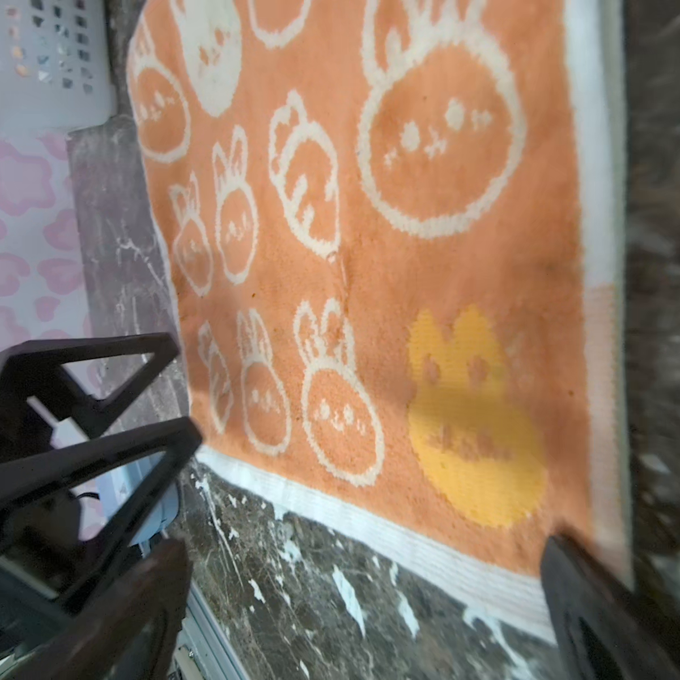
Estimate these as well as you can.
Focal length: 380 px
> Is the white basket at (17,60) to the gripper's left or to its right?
To line up with the white basket, the gripper must shift left.
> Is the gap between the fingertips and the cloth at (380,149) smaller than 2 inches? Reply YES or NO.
NO
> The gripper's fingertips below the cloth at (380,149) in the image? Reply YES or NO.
YES.
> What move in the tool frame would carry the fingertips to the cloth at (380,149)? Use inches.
In the gripper's frame, the offset from the fingertips to the cloth at (380,149) is 0.3 inches to the right, 3.3 inches up and 2.6 inches forward.
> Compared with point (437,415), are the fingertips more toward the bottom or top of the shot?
The fingertips are closer to the bottom edge than point (437,415).
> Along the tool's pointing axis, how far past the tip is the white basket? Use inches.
To be level with the white basket, the gripper must still advance 10.1 inches.
